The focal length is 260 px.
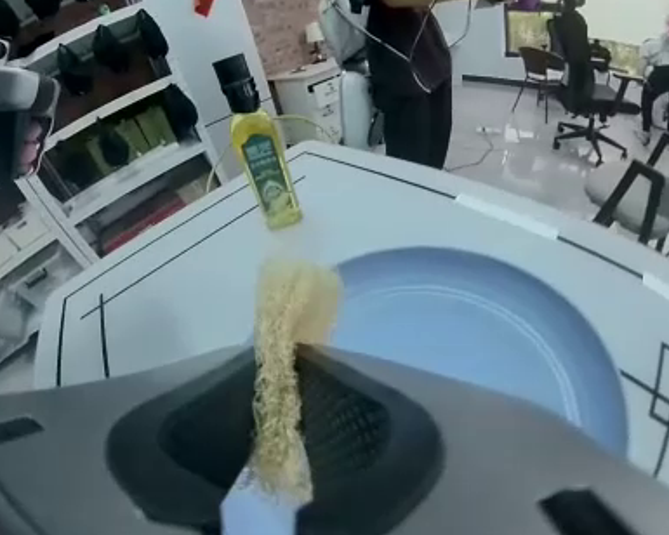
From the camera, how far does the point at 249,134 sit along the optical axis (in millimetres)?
232

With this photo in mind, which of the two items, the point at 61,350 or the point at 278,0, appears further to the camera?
the point at 278,0

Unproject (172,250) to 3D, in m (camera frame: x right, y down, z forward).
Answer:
(-0.231, -0.017, 0.333)

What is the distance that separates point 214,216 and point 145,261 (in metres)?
0.129

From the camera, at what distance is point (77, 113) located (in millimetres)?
995

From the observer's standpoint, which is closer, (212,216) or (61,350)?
(61,350)

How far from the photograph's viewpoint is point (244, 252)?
31.0cm

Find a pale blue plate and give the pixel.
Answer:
[516,334]

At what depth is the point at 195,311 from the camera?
0.257 m

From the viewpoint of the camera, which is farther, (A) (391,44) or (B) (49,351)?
(A) (391,44)

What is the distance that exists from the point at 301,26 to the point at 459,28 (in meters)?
2.165

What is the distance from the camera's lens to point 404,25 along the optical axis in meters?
0.623

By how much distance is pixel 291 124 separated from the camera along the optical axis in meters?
2.001

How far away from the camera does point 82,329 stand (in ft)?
0.821

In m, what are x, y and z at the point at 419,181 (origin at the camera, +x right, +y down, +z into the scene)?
(0.121, -0.115, 0.351)

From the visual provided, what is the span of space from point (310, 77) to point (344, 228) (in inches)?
73.99

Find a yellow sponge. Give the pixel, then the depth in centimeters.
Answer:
[285, 358], 10.0 centimeters

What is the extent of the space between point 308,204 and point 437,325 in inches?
9.12

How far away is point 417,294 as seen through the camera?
225 millimetres
